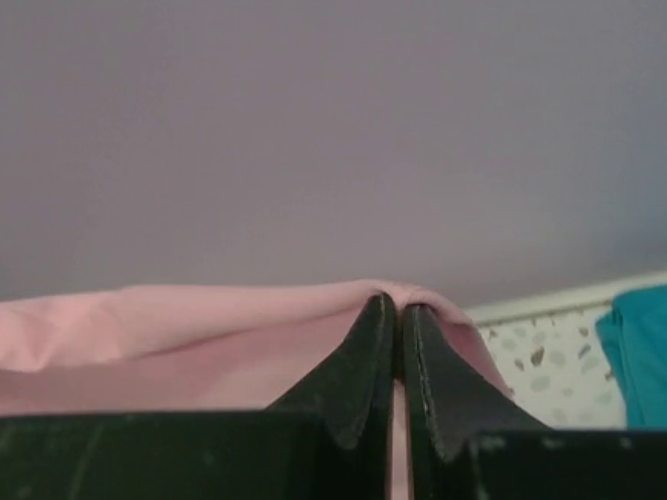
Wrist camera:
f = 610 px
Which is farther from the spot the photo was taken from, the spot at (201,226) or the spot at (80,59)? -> The spot at (201,226).
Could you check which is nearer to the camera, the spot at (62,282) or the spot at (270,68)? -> The spot at (270,68).
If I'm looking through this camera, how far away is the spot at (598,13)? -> 0.339m.
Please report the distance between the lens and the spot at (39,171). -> 0.483m.
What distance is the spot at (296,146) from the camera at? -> 0.447m.
